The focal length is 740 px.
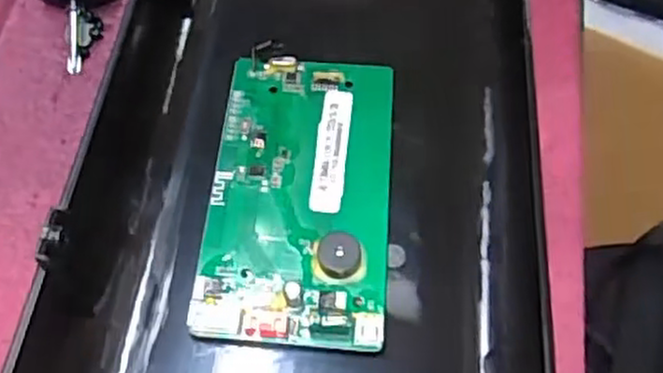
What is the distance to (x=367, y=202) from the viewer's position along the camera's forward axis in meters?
0.25

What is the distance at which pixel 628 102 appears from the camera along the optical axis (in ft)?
1.98

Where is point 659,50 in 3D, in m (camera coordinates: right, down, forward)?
(0.398, -0.168, 0.904)

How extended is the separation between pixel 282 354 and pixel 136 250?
59 millimetres

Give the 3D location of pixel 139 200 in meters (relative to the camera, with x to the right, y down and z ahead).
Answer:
(-0.067, 0.004, 0.256)

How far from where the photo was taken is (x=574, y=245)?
25.4cm

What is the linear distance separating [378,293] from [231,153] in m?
0.07

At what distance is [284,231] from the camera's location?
246mm

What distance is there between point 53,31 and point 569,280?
22.1 centimetres

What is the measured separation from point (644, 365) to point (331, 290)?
25.6 cm

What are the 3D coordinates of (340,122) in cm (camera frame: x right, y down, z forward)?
(0.3, -2.3, 26.6)

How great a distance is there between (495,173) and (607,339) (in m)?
0.22

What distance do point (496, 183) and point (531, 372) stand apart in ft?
0.21

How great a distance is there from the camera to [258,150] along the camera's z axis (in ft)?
0.86

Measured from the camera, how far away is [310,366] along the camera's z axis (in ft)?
0.76

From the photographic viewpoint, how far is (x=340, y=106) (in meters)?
0.27

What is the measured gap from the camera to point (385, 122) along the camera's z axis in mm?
271

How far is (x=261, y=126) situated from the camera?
26.6 centimetres
